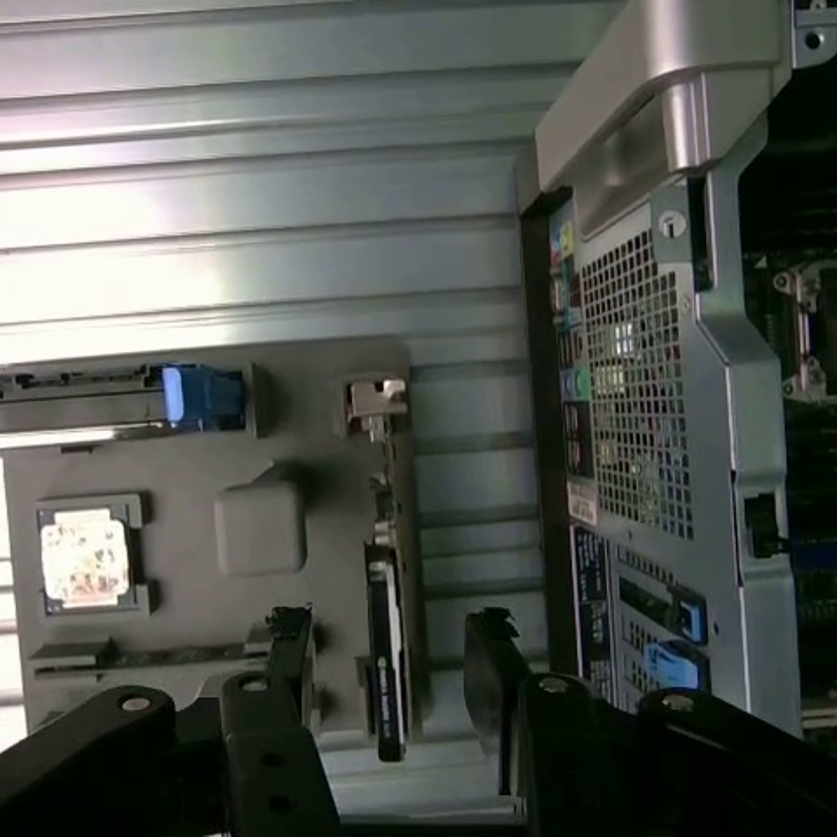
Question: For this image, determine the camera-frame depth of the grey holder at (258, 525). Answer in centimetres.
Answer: 22.6 cm.

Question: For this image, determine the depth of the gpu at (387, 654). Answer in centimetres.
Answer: 29.3 cm.

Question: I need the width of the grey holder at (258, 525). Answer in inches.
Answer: 1.2 in.

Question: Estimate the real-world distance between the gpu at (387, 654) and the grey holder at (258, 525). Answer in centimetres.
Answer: 10.4 cm.

